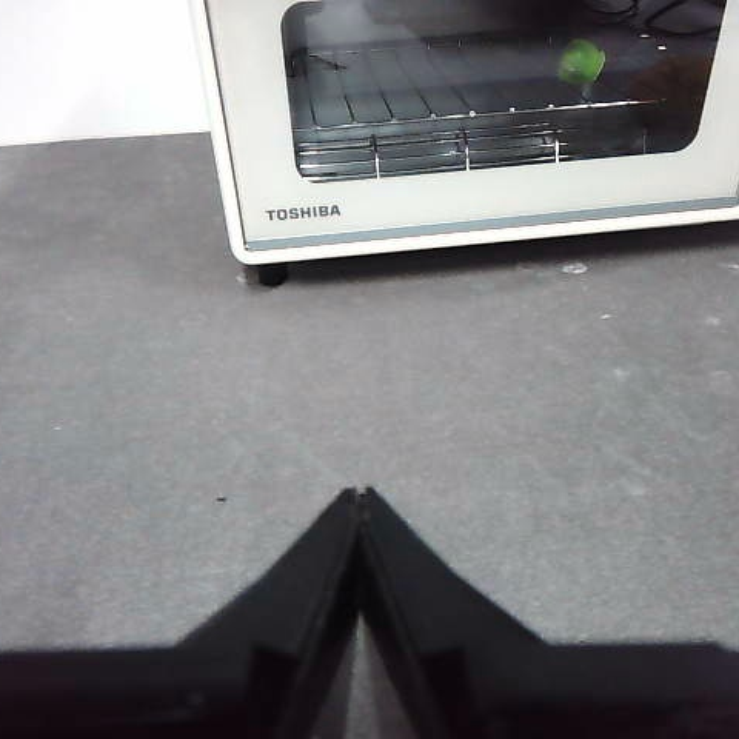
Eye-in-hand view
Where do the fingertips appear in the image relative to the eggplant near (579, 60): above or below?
below
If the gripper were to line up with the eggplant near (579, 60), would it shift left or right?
right
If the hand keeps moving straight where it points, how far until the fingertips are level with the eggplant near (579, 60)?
approximately 29.3 cm
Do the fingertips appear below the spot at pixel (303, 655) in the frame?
no
